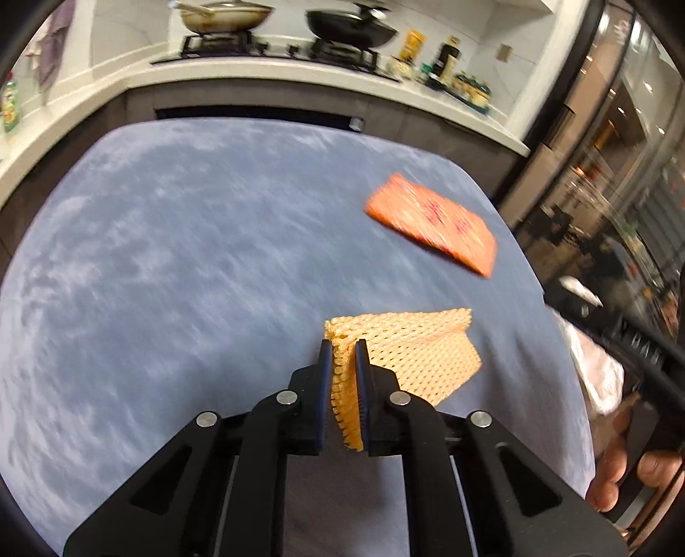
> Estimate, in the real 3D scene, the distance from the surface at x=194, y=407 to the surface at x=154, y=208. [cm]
18.7 centimetres
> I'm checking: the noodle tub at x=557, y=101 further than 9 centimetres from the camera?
not in view
